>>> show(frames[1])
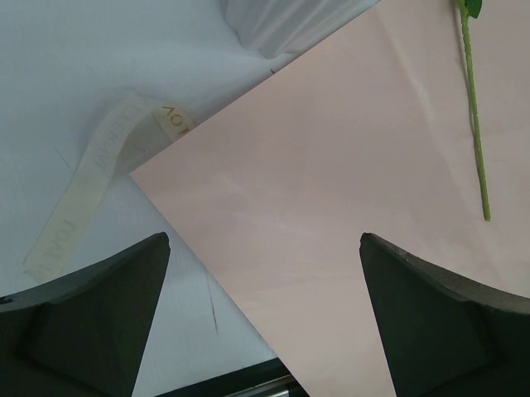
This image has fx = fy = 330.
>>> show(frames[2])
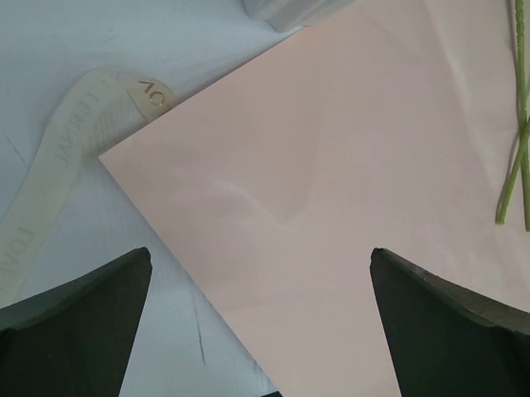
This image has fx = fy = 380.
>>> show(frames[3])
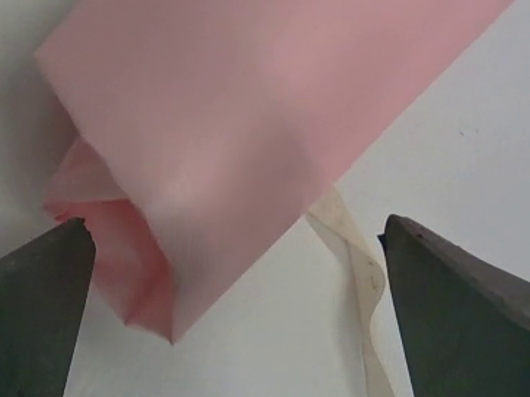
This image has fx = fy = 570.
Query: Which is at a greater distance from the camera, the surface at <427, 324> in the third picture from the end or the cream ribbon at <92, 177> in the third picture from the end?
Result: The cream ribbon at <92, 177> in the third picture from the end
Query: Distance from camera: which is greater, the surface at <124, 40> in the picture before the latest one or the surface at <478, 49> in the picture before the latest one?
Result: The surface at <478, 49> in the picture before the latest one
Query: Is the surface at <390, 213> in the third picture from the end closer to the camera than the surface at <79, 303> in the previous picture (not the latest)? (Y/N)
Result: N
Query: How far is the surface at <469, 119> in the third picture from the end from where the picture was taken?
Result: 13.8 inches
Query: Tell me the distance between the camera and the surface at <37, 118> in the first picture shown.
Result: 9.3 inches
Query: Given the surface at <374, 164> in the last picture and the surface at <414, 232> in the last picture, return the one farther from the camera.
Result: The surface at <374, 164> in the last picture
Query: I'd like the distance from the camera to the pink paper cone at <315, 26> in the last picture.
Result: 6.5 inches
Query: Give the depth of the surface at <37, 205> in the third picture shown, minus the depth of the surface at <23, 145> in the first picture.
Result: -2.5 inches
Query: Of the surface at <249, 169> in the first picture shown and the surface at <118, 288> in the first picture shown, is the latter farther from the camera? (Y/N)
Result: N
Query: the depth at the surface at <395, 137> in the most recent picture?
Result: 11.0 inches
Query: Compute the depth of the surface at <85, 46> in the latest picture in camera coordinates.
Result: 6.1 inches
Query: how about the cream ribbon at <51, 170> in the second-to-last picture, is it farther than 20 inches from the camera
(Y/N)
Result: N
